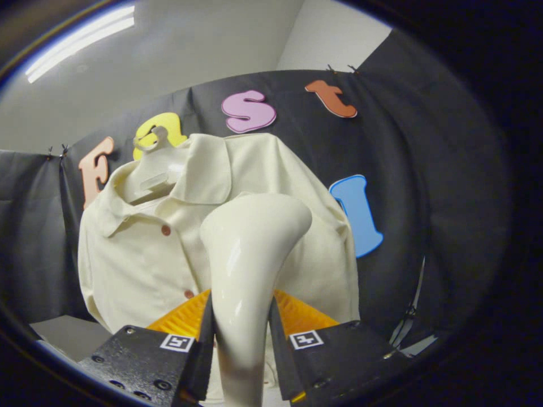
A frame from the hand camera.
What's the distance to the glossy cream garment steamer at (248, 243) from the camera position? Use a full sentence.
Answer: The range from the camera to the glossy cream garment steamer at (248, 243) is 0.116 metres.
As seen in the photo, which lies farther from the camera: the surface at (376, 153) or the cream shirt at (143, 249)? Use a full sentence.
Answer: In this photo, of the surface at (376, 153) and the cream shirt at (143, 249), the more distant one is the surface at (376, 153).
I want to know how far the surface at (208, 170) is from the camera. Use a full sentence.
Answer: From where the picture was taken, the surface at (208, 170) is about 0.220 metres away.
